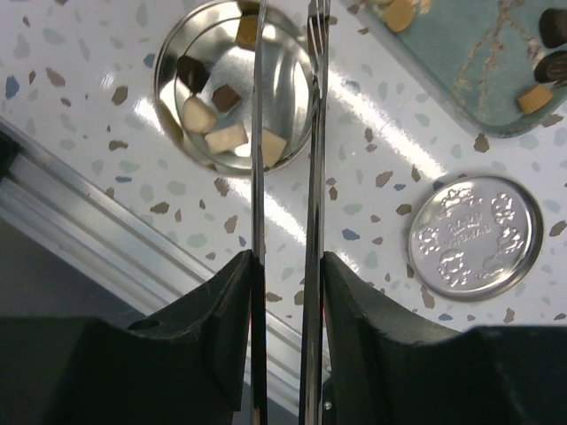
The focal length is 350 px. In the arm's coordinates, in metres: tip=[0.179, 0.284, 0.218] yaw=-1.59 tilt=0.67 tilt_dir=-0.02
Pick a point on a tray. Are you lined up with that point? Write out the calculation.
Tray: at (479, 48)
Where the gripper would land if lowered straight down: (290, 193)
Error right in the image ≈ 0.172 m
Error up in the image ≈ 0.134 m
Image right, in the arm's axes = (cos(yaw), sin(yaw)) = (cos(-1.59), sin(-1.59)) = (-0.019, -1.000)
Image up, in the arm's axes = (-sin(yaw), cos(yaw)) = (1.000, -0.019)
Move = error right × image right + error up × image up = 0.172 × (-0.019, -1.000) + 0.134 × (1.000, -0.019) = (0.131, -0.175) m
Goal = tip + move = (0.179, 0.284) + (0.131, -0.175) = (0.310, 0.109) m
Length of the move = √(0.131² + (-0.175)²) = 0.219 m
Lined up (within 0.02 m)? 0.219 ≥ 0.02, so no
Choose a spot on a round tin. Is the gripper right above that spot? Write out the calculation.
Round tin: at (477, 234)
Where the gripper would land if lowered straight down: (290, 193)
Error right in the image ≈ 0.195 m
Error up in the image ≈ -0.043 m
Image right, in the arm's axes = (cos(yaw), sin(yaw)) = (cos(-1.59), sin(-1.59)) = (-0.019, -1.000)
Image up, in the arm's axes = (-sin(yaw), cos(yaw)) = (1.000, -0.019)
Move = error right × image right + error up × image up = 0.195 × (-0.019, -1.000) + (-0.043) × (1.000, -0.019) = (-0.047, -0.194) m
Goal = tip + move = (0.179, 0.284) + (-0.047, -0.194) = (0.132, 0.090) m
Length of the move = √((-0.047)² + (-0.194)²) = 0.200 m
Lined up (within 0.02 m)? 0.200 ≥ 0.02, so no
